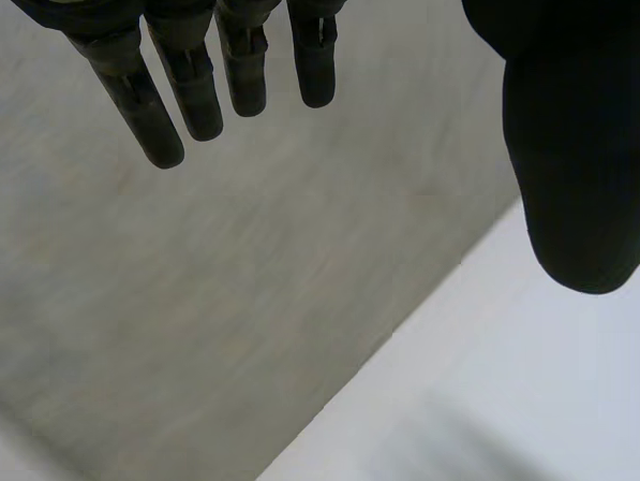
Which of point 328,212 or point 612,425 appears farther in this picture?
point 328,212

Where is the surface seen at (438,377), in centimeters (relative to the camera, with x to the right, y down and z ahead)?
(12.2, 14.0, 42.5)

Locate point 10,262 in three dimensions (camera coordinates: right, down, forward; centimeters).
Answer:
(-37.7, 2.7, 51.1)

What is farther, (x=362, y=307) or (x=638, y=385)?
(x=362, y=307)

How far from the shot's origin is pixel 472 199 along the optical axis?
24.69 inches

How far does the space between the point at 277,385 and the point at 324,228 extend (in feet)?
0.739

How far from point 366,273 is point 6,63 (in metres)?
0.520

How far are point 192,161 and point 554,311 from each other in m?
0.449

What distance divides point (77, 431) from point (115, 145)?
0.363m

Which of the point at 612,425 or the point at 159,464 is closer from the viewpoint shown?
the point at 612,425

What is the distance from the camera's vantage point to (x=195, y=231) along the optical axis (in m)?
0.552

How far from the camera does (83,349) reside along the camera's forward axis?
0.525 m

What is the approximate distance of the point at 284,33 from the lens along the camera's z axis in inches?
22.72

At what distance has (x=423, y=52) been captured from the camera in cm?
61.5

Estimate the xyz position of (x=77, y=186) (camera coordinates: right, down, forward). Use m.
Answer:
(-0.302, -0.067, 0.526)

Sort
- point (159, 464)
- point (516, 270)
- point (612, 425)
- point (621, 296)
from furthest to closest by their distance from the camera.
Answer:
point (159, 464) > point (516, 270) > point (621, 296) > point (612, 425)

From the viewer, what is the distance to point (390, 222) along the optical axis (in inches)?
23.72

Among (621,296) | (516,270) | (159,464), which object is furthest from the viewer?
(159,464)

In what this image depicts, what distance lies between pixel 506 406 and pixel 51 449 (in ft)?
1.754

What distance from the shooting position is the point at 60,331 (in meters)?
0.521

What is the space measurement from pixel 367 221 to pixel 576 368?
340 millimetres

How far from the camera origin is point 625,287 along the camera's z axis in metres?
0.327

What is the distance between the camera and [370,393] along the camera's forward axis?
20.11 inches
